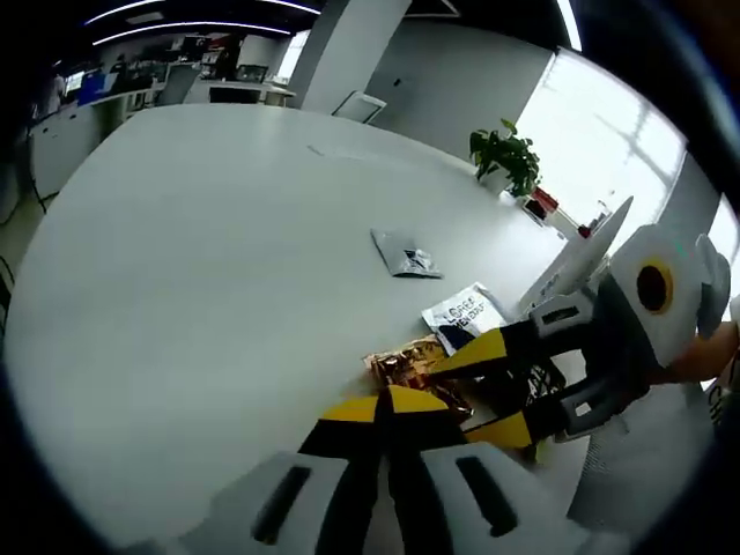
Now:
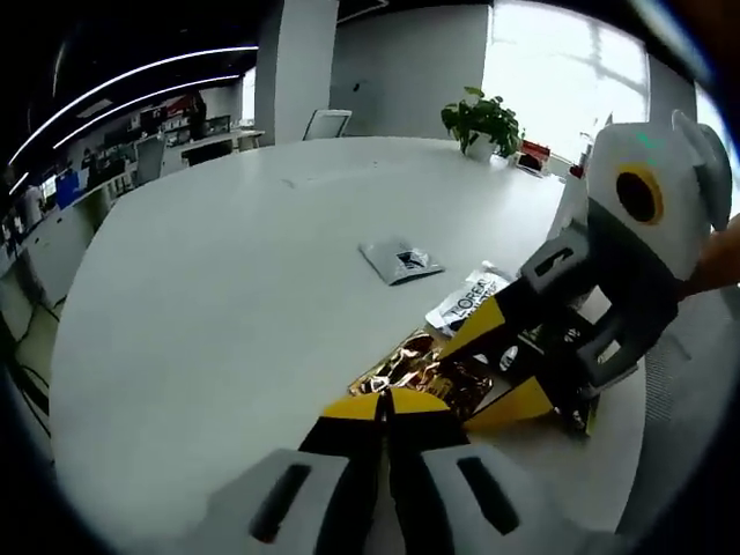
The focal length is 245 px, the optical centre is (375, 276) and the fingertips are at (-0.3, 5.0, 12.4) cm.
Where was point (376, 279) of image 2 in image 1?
[381, 266]
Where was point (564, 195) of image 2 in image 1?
[563, 251]
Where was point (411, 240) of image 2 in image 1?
[418, 241]
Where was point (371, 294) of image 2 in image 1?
[375, 278]
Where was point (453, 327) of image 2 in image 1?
[442, 330]
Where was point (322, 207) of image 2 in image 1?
[342, 184]
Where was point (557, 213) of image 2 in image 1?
[555, 263]
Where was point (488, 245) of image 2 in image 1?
[483, 270]
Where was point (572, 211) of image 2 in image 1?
[571, 266]
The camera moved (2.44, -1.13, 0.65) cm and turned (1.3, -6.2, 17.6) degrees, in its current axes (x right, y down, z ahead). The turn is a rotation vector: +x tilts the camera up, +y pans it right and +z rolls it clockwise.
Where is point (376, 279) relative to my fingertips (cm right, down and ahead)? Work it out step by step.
In image 1: (381, 266)
Lens distortion: small
Corrected for the turn = (381, 266) rotated by (-1.3, 6.2, -17.6) degrees = (405, 266)
Shift in x = 405 - 376 = 29 px
Pixels from centre = 405 - 375 = 30 px
Depth = (focal length × move right - pixels from centre × move ahead) / shift = (245 × 2.44 - 30 × 0.65) / 29 = (597.8 - 19.5) / 29 = 578.3 / 29 = 19.9 cm
Right of the camera = (x - centre x) × depth / focal length = (376 - 375) × 19.9 / 245 = 0.1 cm
Down from the camera = (y - centre y) × depth / focal length = (279 - 276) × 19.9 / 245 = 0.2 cm
Offset = (right, down, depth) - fingertips = (0.1, 0.2, 19.9) - (-0.3, 5.0, 12.4) = (0.4, -4.8, 7.5) cm
Would the fingertips close on that exact spot? no
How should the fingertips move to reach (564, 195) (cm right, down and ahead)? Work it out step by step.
In image 1: (563, 251)
Lens distortion: too large to triangulate
Estimated depth ≈ 17.6 cm
Right of the camera ≈ 18.5 cm
Down from the camera ≈ -7.9 cm
Offset = (right, down, depth) - fingertips = (18.5, -7.9, 17.6) - (-0.3, 5.0, 12.4) = (18.8, -12.9, 5.2) cm
Would the fingertips close on that exact spot? no
